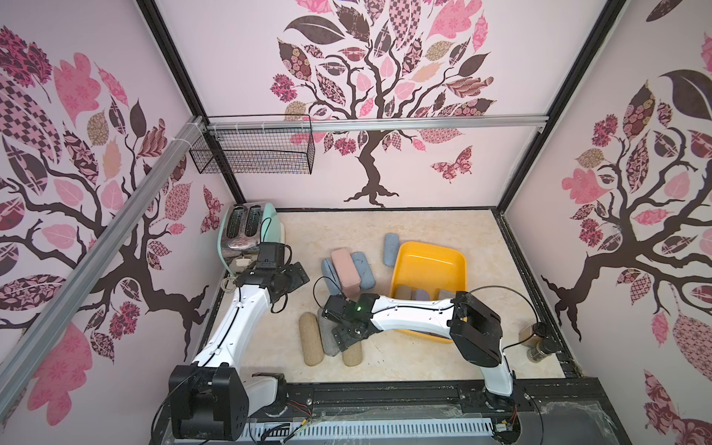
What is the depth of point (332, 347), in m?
0.818
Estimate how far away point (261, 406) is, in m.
0.581
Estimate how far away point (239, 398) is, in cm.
43.0
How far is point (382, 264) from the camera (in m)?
1.047
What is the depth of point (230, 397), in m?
0.400
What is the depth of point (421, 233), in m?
1.149
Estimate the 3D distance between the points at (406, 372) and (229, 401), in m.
0.551
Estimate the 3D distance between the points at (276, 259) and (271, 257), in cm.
1.7
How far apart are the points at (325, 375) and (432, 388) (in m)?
0.315
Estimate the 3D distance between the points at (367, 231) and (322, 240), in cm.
19.4
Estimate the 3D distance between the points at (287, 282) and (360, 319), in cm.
23.8
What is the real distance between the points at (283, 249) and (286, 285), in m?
0.099
